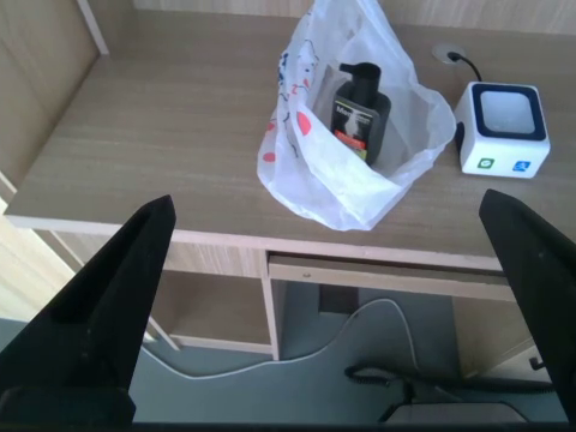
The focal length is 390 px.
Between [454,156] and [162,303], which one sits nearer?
[454,156]

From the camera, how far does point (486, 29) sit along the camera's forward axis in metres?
0.700

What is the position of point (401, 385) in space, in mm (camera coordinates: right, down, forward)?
(286, 432, 1010)

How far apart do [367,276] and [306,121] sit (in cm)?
24.0

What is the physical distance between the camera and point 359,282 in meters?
0.568

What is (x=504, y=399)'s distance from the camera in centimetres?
101.6

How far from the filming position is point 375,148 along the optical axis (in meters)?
0.494

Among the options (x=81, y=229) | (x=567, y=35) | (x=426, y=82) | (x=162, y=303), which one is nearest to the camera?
(x=81, y=229)

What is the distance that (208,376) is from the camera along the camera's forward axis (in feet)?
3.356

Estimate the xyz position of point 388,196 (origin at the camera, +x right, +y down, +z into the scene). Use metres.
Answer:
(0.102, -0.020, 0.414)

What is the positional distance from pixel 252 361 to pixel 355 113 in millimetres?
793

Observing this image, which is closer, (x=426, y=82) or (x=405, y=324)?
(x=426, y=82)

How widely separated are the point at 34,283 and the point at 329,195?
656mm

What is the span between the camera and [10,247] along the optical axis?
0.647 metres

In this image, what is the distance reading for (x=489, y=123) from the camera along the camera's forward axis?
1.604ft

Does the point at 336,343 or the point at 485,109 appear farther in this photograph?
the point at 336,343

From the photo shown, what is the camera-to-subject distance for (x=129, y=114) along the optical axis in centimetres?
57.3

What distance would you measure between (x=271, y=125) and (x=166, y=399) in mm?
797

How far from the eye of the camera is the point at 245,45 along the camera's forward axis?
2.213ft

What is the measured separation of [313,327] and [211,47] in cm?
75.4

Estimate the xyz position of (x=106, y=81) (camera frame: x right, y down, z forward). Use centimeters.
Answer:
(-28.1, -20.7, 61.6)

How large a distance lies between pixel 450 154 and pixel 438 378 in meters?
0.715

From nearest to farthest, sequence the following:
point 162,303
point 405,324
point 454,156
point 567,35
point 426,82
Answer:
point 454,156 < point 426,82 < point 567,35 < point 162,303 < point 405,324
